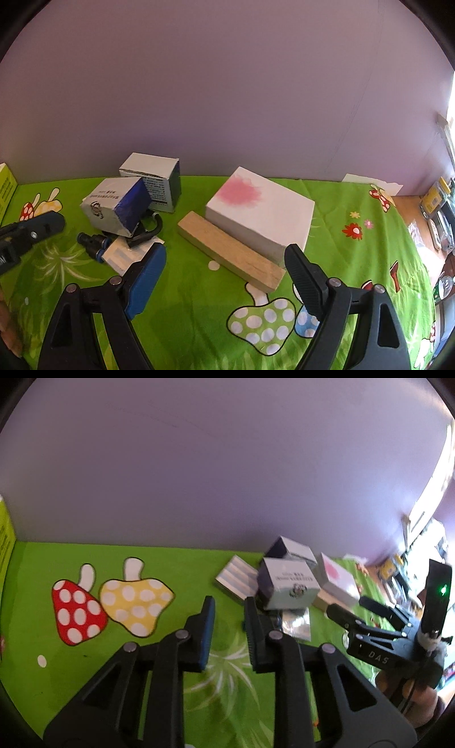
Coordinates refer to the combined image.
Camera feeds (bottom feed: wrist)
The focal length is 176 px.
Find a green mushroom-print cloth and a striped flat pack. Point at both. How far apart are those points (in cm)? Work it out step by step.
Green mushroom-print cloth: at (176, 565), depth: about 16.3 cm
Striped flat pack: at (237, 577), depth: about 17.7 cm
Offset across the image: about 6.0 cm
Depth offset = 17.7 - 16.3 = 1.4 cm
Distance = sqrt(offset across the image^2 + depth offset^2) = sqrt(6.0^2 + 1.4^2) = 6.2 cm
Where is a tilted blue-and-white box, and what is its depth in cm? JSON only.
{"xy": [290, 588], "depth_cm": 14.5}
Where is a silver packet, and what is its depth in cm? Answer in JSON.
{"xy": [295, 622], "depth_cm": 16.7}
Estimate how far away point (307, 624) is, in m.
0.17
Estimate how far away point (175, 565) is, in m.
0.16
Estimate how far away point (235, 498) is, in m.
0.16
